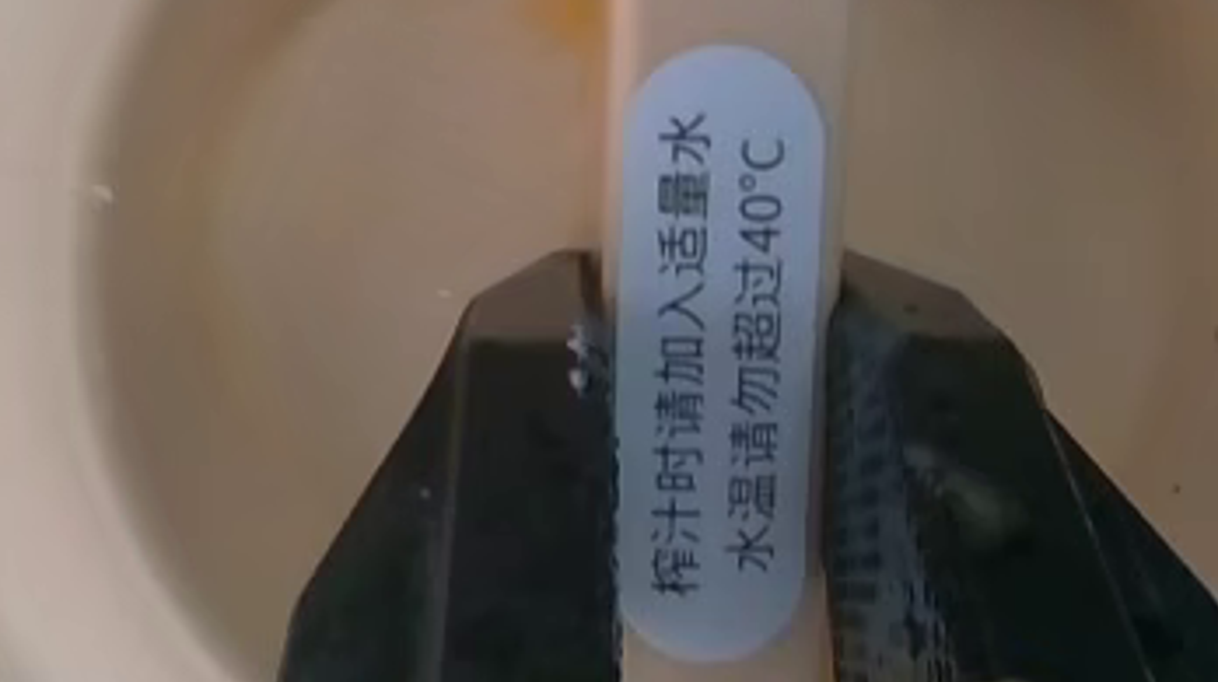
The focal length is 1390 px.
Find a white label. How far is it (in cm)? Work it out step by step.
Position in the image: (719, 281)
Edges: (706, 660), (727, 48)
Apparent size = sqrt((727 - 706)**2 + (660 - 48)**2) = 612 px
True size ~ 4.1 cm
Distance = focal length * true size / apparent size = 1390 * 4.1 / 612 = 9.3 cm
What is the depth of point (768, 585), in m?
0.093
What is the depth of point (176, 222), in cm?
10.8
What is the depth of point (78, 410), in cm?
10.0
